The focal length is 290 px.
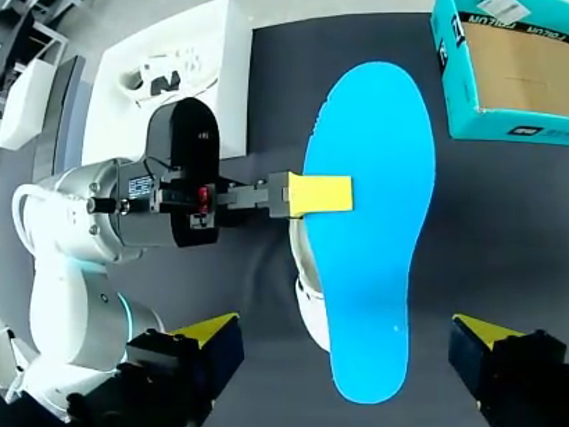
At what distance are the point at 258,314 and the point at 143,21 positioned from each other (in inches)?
92.13

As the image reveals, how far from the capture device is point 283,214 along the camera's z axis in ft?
0.560

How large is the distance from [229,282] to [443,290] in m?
0.417

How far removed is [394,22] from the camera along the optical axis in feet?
1.608

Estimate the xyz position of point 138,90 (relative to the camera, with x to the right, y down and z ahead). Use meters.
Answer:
(-0.355, -0.276, 0.577)

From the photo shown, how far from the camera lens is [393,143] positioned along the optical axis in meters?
0.176

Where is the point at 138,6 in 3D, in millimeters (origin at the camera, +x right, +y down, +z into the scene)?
(-1376, -1714, 1795)

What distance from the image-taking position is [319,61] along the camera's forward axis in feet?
1.754

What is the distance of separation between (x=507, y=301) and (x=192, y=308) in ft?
2.166

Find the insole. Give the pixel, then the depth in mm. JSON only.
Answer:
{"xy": [375, 205], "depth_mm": 178}

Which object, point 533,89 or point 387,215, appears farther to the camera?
point 533,89

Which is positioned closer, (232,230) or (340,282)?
(340,282)

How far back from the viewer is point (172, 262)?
0.625 meters

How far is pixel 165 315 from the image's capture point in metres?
0.635

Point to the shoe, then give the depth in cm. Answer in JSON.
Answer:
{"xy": [311, 304], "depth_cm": 46.2}

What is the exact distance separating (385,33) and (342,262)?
53.6cm

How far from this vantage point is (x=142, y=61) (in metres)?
0.533

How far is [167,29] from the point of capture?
0.509 meters

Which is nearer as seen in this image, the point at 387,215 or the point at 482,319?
the point at 387,215
